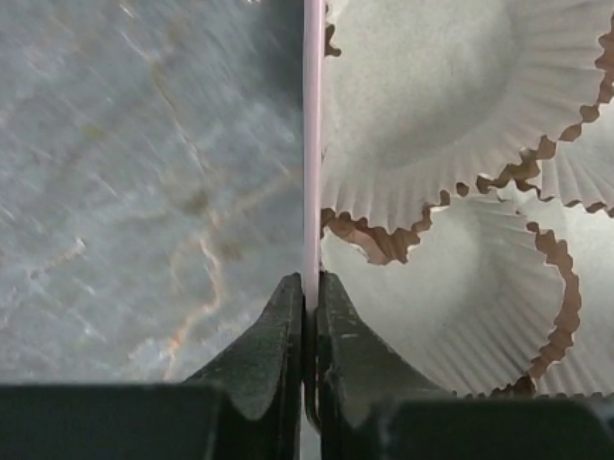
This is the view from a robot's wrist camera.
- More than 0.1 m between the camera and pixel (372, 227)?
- Yes
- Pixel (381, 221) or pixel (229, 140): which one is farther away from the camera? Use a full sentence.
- Between pixel (381, 221) and pixel (229, 140), the more distant from the lens is pixel (229, 140).
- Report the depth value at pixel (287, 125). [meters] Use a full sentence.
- Looking through the camera, pixel (287, 125) is about 0.196 m away.
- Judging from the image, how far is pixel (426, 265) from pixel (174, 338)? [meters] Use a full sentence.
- In the real scene, pixel (426, 265) and pixel (174, 338) are separated by 0.142 m, point to point.
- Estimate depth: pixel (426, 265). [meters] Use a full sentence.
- The camera is separated from pixel (426, 265) by 0.170 m.
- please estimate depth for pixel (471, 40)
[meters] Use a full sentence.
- Relative to the camera, pixel (471, 40) sits at a depth of 0.163 m.
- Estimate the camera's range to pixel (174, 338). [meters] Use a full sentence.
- Pixel (174, 338) has a depth from the camera of 0.264 m.
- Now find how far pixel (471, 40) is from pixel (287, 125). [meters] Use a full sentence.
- The 3D distance between pixel (287, 125) and pixel (471, 40) comes to 0.068 m.
